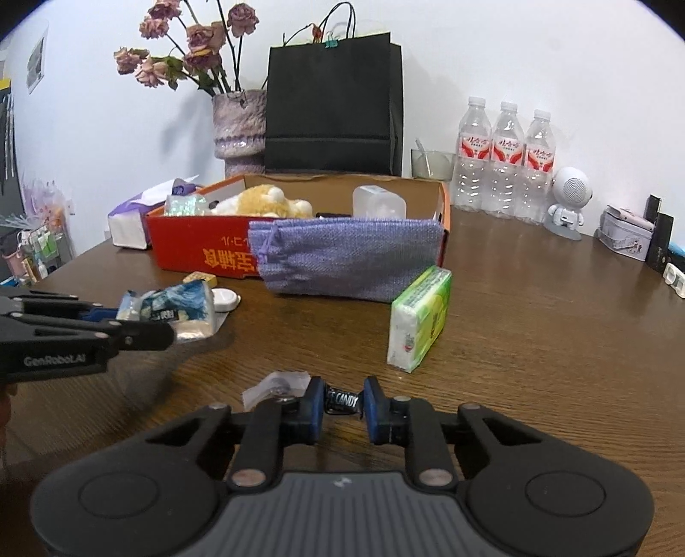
<question>Tell me the distance from the camera to the tissue pack @ 422,319. I need it in centimetres. Format: JSON</question>
<answer>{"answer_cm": 18.7}</answer>
<question>Please report the distance between the lens and the wood-grain bench @ 535,326. I need it in centimetres. Format: JSON</question>
<answer>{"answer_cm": 24.8}</answer>
<question>How far away does point 429,183 sit from the point where this was shot? I need it in centimetres. Format: JSON</question>
<answer>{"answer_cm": 41.6}</answer>
